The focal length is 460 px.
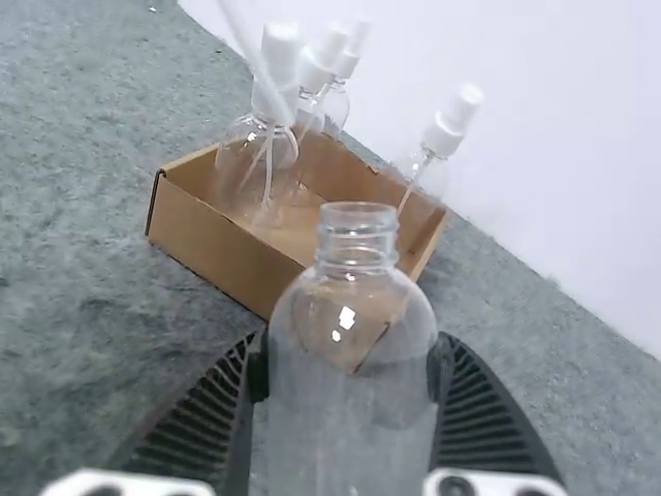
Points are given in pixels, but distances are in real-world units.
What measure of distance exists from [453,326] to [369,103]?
260 mm

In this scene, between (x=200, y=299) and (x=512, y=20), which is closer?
(x=200, y=299)

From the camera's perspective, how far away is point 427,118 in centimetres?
45.4

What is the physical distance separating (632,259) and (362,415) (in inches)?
14.74

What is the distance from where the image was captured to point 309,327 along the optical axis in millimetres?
116

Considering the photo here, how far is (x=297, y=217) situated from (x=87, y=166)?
0.142 meters

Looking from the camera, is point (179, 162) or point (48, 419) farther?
point (179, 162)

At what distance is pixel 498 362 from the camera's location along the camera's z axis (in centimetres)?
31.9

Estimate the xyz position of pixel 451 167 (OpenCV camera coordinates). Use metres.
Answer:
(0.108, -0.079, 0.456)

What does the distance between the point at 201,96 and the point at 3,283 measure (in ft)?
0.888

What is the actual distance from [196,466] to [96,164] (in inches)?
10.94

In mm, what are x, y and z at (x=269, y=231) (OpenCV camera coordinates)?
(-50, -12, 319)

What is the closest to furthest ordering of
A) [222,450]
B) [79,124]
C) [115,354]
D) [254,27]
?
1. [222,450]
2. [115,354]
3. [79,124]
4. [254,27]

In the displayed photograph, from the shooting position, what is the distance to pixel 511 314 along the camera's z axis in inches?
14.53

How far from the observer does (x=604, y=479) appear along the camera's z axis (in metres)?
0.280

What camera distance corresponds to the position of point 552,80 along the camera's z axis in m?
0.387

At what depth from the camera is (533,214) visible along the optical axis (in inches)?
16.88

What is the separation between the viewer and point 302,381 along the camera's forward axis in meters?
0.118

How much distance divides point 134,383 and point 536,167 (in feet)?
1.186

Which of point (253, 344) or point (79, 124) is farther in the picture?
point (79, 124)

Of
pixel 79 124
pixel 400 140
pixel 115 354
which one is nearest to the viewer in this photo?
pixel 115 354

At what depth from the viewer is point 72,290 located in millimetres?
230

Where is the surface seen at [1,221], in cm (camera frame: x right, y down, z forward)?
(-17.7, -1.4, 24.3)
